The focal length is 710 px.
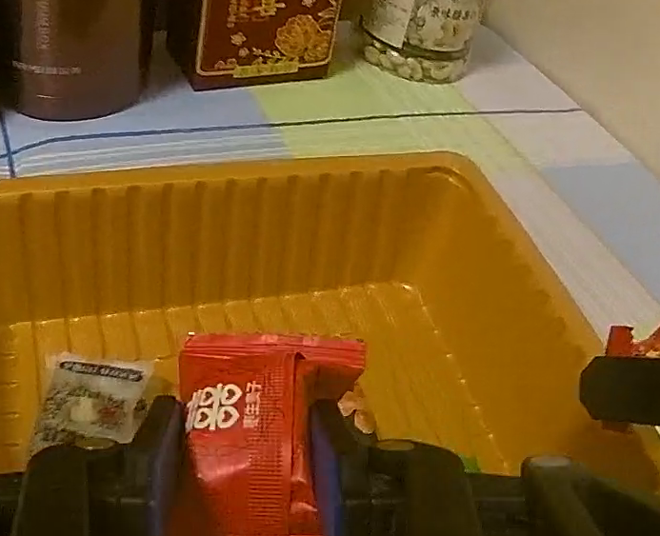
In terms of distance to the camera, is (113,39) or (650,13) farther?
(650,13)

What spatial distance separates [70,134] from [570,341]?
1.018 ft

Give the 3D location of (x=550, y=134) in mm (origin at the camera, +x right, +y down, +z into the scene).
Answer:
(176, -103, 537)

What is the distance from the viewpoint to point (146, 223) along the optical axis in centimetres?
30.4

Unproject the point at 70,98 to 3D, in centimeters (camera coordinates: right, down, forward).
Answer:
(-16.0, -10.5, 41.2)

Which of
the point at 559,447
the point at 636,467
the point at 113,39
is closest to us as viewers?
the point at 636,467

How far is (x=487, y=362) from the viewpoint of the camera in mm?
328

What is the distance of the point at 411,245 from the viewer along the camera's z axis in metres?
0.36

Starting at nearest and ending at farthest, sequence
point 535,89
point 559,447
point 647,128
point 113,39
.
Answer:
point 559,447 < point 113,39 < point 647,128 < point 535,89

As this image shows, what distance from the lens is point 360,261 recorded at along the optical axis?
0.36 meters

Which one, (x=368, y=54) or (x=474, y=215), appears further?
(x=368, y=54)

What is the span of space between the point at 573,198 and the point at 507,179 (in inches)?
2.02

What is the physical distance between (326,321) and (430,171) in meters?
0.09

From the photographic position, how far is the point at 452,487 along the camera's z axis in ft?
0.30

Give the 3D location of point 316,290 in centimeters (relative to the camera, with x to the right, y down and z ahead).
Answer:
(-0.7, 1.1, 35.9)

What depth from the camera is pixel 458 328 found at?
0.35 metres

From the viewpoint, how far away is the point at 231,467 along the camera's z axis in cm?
13.9

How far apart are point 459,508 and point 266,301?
0.27 m

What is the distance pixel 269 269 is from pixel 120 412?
11.0 centimetres

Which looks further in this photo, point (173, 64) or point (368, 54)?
point (368, 54)

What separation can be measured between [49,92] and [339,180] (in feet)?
0.67

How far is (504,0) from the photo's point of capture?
0.65m

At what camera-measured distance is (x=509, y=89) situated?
57.5cm
